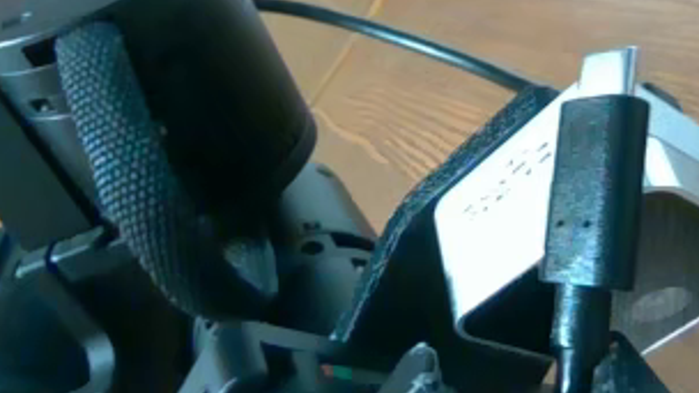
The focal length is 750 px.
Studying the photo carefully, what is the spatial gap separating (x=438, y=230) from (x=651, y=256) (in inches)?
1.47

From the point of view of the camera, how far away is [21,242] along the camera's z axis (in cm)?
18.8

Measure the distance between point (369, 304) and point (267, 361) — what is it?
0.069ft

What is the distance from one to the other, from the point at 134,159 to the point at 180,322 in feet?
0.248

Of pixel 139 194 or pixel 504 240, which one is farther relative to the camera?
pixel 139 194

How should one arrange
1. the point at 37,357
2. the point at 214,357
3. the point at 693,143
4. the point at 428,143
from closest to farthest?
the point at 693,143 → the point at 214,357 → the point at 37,357 → the point at 428,143

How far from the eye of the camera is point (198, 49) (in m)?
0.160

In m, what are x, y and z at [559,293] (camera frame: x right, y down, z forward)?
(0.025, 0.012, 0.088)

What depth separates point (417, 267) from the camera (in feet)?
0.433

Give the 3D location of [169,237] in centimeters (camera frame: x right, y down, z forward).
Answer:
(-3.2, 0.7, 14.9)

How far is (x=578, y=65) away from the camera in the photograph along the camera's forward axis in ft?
1.742

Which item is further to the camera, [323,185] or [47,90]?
[323,185]

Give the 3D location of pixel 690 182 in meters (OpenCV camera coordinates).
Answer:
(0.046, -0.002, 0.094)

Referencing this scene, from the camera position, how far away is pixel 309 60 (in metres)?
0.976

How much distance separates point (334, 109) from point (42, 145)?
741 millimetres

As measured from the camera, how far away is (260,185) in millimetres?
177

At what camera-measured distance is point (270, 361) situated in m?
0.125

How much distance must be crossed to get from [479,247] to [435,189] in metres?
0.016

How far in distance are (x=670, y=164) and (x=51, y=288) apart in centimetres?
14.5

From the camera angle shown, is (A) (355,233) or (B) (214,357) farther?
(A) (355,233)

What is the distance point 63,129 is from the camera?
171mm

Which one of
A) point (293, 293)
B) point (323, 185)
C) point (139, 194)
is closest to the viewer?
point (139, 194)

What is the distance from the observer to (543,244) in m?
0.091
